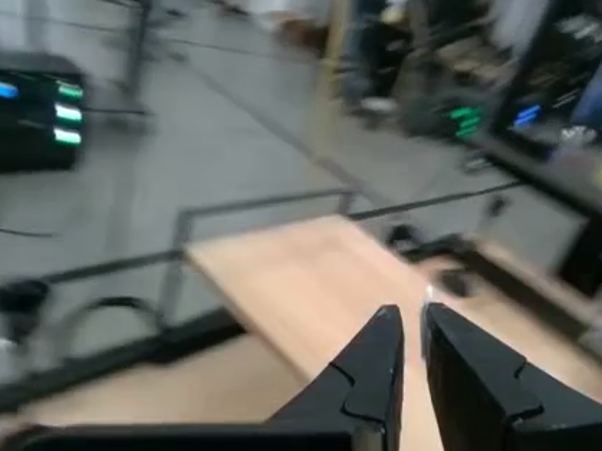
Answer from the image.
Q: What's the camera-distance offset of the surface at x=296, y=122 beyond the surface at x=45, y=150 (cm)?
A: 170
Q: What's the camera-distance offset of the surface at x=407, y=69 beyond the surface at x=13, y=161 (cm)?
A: 217
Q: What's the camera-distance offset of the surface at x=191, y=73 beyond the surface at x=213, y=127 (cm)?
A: 88
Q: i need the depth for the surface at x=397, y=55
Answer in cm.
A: 438
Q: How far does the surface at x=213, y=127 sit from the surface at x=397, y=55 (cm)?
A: 202
